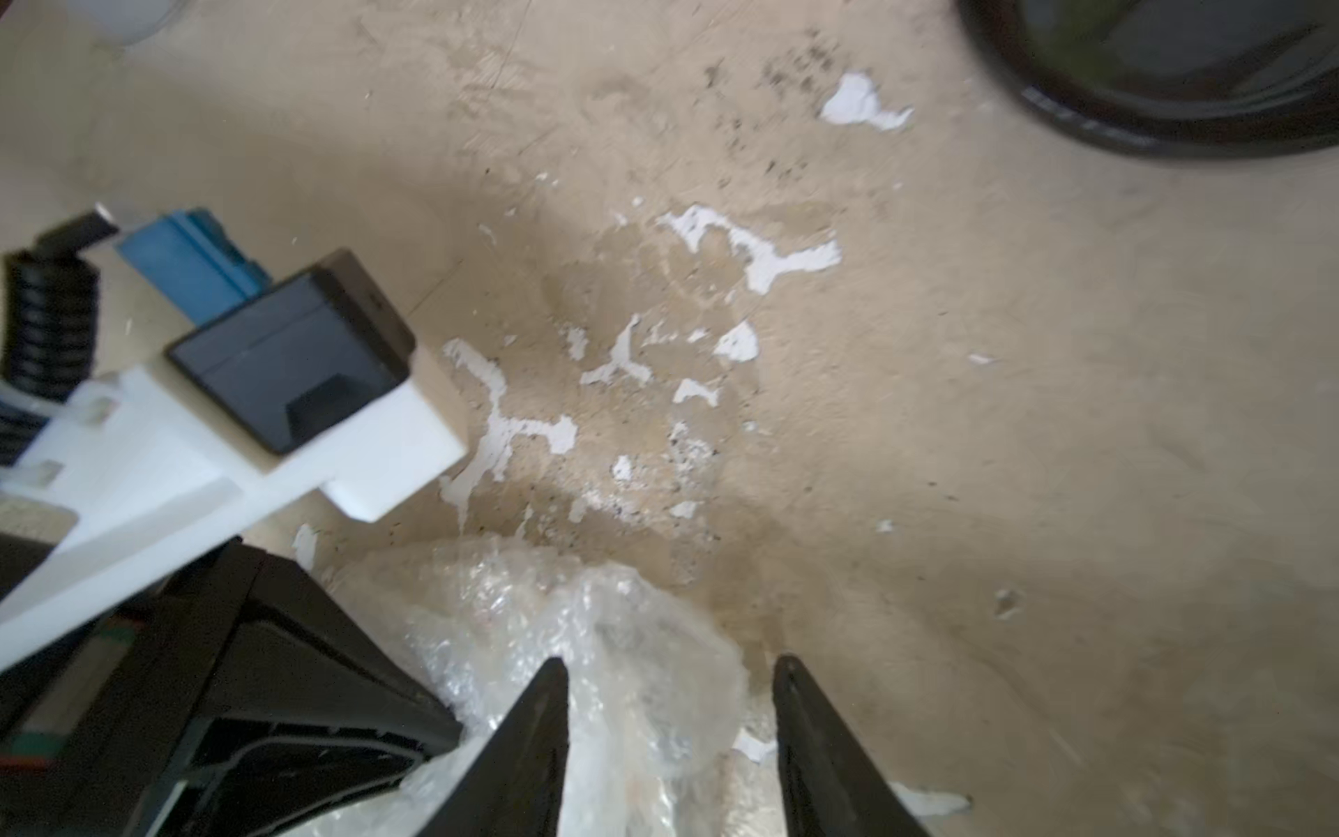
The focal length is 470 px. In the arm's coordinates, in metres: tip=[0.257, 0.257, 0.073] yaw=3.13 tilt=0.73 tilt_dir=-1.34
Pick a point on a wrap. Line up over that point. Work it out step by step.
Wrap: at (579, 638)
Where the gripper would land: (706, 630)
Offset right in the picture: about -0.035 m
Offset up in the picture: about 0.000 m
Picture right, in the arm's axes = (cos(yaw), sin(yaw)) = (cos(3.13), sin(3.13)) = (-1.000, 0.012)
Picture up, in the arm's axes = (-sin(yaw), cos(yaw)) = (-0.012, -1.000)
Move = offset right * picture right + offset up * picture up = -0.035 * (-1.000, 0.012) + 0.000 * (-0.012, -1.000) = (0.035, 0.000) m
Target = tip + move = (0.257, 0.257) + (0.035, 0.000) = (0.292, 0.257) m
Distance to move = sqrt(0.035^2 + 0.000^2) = 0.035 m
Lined up before the move (within 0.02 m)? 0.035 >= 0.02, so no
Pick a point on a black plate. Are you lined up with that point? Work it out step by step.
Black plate: at (1160, 73)
Where the gripper would land: (706, 630)
Offset right in the picture: about 0.149 m
Offset up in the picture: about 0.163 m
Picture right, in the arm's axes = (cos(yaw), sin(yaw)) = (cos(3.13), sin(3.13)) = (-1.000, 0.012)
Picture up, in the arm's axes = (-sin(yaw), cos(yaw)) = (-0.012, -1.000)
Move = offset right * picture right + offset up * picture up = 0.149 * (-1.000, 0.012) + 0.163 * (-0.012, -1.000) = (-0.151, -0.161) m
Target = tip + move = (0.257, 0.257) + (-0.151, -0.161) = (0.106, 0.096) m
Distance to move = sqrt((-0.151)^2 + (-0.161)^2) = 0.221 m
Lined up (within 0.02 m)? 0.221 >= 0.02, so no
